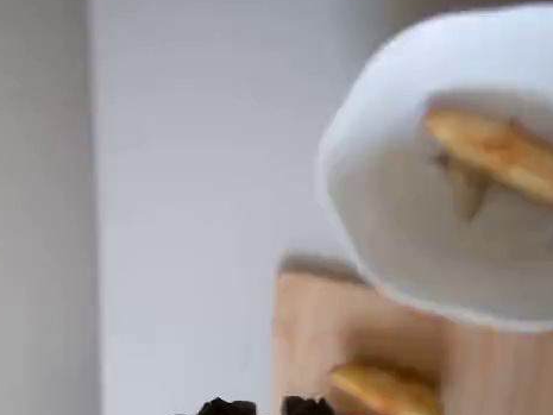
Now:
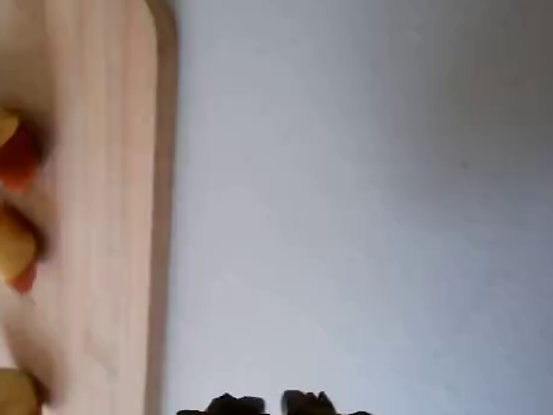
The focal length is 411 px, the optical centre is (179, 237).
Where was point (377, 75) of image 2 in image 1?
out of view
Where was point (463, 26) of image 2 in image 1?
out of view
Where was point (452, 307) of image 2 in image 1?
out of view
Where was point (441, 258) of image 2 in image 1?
out of view
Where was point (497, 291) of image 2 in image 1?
out of view
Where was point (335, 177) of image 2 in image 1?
out of view
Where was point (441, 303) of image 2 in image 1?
out of view
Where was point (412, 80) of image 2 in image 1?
out of view
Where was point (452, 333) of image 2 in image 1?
out of view
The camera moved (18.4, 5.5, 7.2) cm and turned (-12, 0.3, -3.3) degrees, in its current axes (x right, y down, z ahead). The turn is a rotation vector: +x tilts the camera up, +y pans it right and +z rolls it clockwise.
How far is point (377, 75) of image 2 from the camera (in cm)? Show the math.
Match in image 1: out of view, so can't triangulate
Depth ≈ 7.5 cm
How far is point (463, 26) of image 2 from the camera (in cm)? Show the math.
Match in image 1: out of view, so can't triangulate
Depth ≈ 6.5 cm
